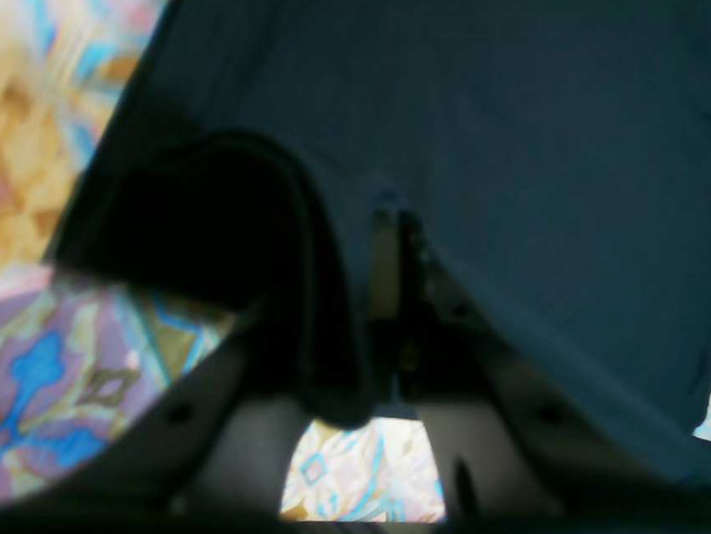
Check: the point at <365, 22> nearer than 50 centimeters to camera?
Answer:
Yes
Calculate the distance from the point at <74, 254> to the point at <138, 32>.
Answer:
7.3 centimeters
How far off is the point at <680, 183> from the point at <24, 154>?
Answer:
50.2 centimeters
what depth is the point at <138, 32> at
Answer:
14.5 centimeters
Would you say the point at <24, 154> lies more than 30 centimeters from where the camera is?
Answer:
No
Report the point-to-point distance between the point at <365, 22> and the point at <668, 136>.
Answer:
33.7 centimeters
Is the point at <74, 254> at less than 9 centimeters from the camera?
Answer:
No
